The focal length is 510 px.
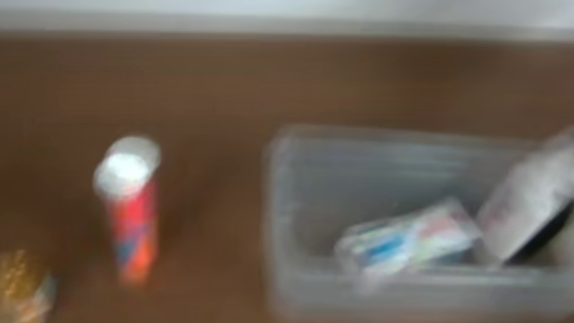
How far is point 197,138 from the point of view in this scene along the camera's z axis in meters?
0.539

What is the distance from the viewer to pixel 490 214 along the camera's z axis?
49.3cm

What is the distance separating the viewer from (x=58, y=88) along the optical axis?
1.801 feet

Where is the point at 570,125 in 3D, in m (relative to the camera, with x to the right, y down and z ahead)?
(0.353, -0.043, 0.656)

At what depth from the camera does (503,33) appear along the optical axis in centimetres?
76.1

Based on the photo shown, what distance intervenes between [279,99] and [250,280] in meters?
0.234

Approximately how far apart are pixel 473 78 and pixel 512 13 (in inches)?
5.90

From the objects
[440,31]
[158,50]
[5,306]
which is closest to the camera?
[5,306]

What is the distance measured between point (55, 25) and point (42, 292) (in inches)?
14.93

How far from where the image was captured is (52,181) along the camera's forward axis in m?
0.472

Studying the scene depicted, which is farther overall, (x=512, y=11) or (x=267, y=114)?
(x=512, y=11)

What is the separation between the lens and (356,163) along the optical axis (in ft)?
1.614

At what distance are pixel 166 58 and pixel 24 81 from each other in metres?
0.160

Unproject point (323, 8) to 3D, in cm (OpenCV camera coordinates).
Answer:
(4.7, -20.1, 69.5)

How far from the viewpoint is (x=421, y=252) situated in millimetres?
452

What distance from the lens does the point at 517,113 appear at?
654mm

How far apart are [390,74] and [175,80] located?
269mm

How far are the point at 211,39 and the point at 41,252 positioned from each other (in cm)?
33.8

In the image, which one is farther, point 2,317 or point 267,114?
point 267,114

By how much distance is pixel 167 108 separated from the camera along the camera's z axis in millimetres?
557

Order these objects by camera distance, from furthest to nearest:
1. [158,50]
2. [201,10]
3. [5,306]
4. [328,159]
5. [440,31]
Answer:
[440,31]
[201,10]
[158,50]
[328,159]
[5,306]

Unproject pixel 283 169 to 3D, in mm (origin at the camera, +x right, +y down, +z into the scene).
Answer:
(-4, 8, 450)

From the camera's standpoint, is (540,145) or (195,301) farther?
(540,145)
